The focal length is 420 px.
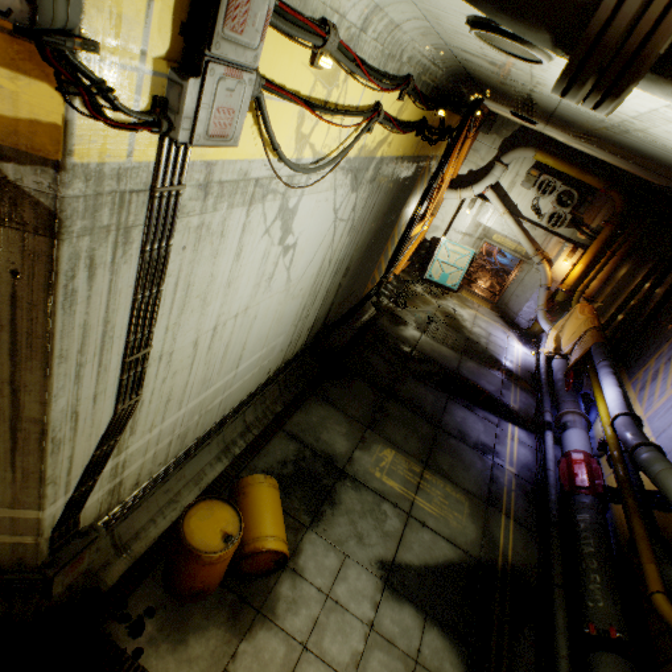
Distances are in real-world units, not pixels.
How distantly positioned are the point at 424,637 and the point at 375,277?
9.27 metres

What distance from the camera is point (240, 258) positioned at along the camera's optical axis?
472 centimetres

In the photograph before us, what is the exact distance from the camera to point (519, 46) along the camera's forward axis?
3.62 m

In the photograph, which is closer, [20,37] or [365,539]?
[20,37]

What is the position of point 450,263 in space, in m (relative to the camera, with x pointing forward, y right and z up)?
(18.51, 5.10, 3.26)

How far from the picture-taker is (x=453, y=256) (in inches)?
729

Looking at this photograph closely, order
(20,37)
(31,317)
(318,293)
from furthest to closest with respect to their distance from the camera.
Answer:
(318,293), (31,317), (20,37)

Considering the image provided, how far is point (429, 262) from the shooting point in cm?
1979

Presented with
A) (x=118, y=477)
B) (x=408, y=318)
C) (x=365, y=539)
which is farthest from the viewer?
(x=408, y=318)

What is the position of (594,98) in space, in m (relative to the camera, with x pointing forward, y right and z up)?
(0.91, 0.57, 0.53)

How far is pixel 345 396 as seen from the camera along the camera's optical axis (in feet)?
33.9

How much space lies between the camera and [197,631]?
18.2ft

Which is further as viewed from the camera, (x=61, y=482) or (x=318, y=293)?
(x=318, y=293)

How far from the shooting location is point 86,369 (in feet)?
11.3

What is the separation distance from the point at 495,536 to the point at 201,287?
771 cm

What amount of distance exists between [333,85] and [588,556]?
30.3 ft

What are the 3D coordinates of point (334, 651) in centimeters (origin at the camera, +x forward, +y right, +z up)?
(594, -1, -426)

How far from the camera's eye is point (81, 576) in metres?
5.38

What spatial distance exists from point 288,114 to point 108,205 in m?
2.06

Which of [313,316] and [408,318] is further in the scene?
[408,318]

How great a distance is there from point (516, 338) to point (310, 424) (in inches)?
463

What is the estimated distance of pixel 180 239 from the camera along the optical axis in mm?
3587

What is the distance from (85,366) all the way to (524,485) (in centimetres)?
996
